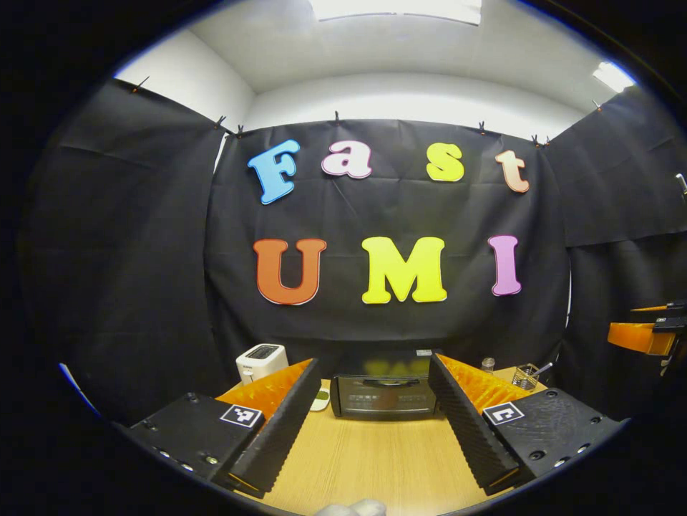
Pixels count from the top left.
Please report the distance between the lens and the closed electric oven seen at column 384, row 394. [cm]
around 47.4 centimeters
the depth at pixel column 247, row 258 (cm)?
around 91.4 centimeters
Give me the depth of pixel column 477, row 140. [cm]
around 87.7 centimeters
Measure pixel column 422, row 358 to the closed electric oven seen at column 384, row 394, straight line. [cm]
around 16.5 centimeters
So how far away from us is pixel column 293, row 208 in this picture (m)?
around 0.931 meters
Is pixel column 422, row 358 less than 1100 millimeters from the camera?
yes
